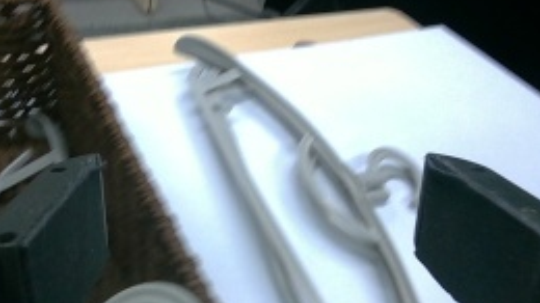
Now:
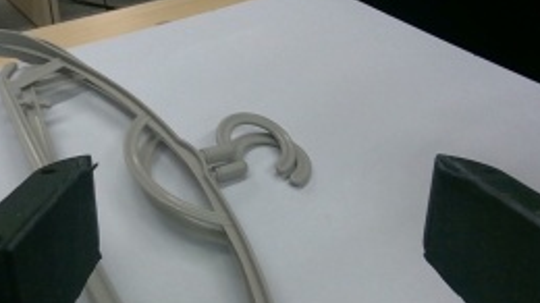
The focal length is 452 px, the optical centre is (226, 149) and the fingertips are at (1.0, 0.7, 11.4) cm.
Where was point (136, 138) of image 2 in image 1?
[305, 153]
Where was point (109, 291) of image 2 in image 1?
[301, 274]
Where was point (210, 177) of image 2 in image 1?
[367, 199]
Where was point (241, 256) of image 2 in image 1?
[393, 268]
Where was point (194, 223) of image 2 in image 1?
[351, 235]
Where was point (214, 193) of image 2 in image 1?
[369, 213]
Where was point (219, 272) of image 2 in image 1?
[370, 280]
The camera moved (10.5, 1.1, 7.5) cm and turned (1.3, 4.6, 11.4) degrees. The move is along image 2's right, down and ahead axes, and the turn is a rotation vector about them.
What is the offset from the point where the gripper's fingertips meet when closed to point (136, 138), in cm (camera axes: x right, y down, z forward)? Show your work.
In image 1: (305, 153)
Lens distortion: small
With the camera's turn undone = (305, 153) rotated by (-1.3, -4.6, -11.4) degrees = (269, 151)
Parallax in x = 269 − 136 = 133 px
Pixels from centre = 269 − 226 = 43 px
Depth = (focal length × move right − pixels from centre × move ahead) ÷ parallax = (452 × 10.5 − 43 × 7.5) ÷ 133 = (4746 − 322.5) ÷ 133 = 4423.5 ÷ 133 = 33.3 cm
Right of the camera = (x − centre x) × depth ÷ focal length = (136 − 226) × 33.3 ÷ 452 = -6.6 cm
Down from the camera = (y − centre y) × depth ÷ focal length = (138 − 149) × 33.3 ÷ 452 = -0.8 cm
Offset = (right, down, depth) − fingertips = (-6.6, -0.8, 33.3) − (1.0, 0.7, 11.4) = (-7.6, -1.5, 21.9) cm
Would closing now pinch that exact spot? no
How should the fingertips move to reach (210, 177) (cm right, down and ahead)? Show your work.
In image 1: (367, 199)
Lens distortion: small
With the camera's turn undone = (367, 199) rotated by (-1.3, -4.6, -11.4) degrees = (336, 183)
Parallax in x = 336 − 210 = 126 px
Pixels from centre = 336 − 226 = 110 px
Depth = (focal length × move right − pixels from centre × move ahead) ÷ parallax = (452 × 10.5 − 110 × 7.5) ÷ 126 = (4746 − 825) ÷ 126 = 3921 ÷ 126 = 31.1 cm
Right of the camera = (x − centre x) × depth ÷ focal length = (210 − 226) × 31.1 ÷ 452 = -1.1 cm
Down from the camera = (y − centre y) × depth ÷ focal length = (177 − 149) × 31.1 ÷ 452 = 1.9 cm
Offset = (right, down, depth) − fingertips = (-1.1, 1.9, 31.1) − (1.0, 0.7, 11.4) = (-2.1, 1.2, 19.7) cm
Would closing now pinch that exact spot? no
